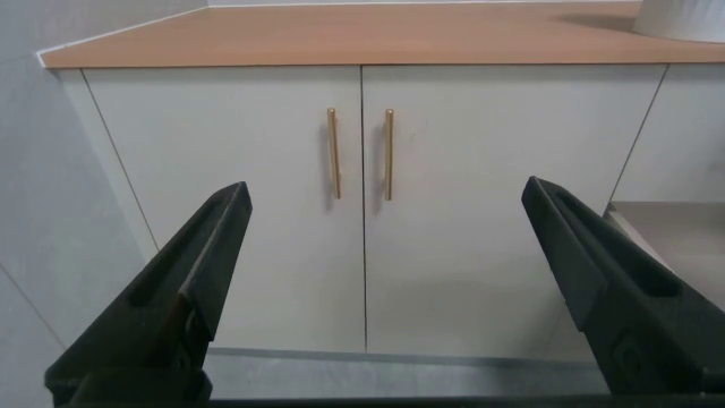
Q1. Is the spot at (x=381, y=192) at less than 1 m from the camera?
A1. Yes.

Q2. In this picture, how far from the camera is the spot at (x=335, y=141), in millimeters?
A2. 539 mm.

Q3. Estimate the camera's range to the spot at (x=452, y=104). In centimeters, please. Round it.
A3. 53 cm.

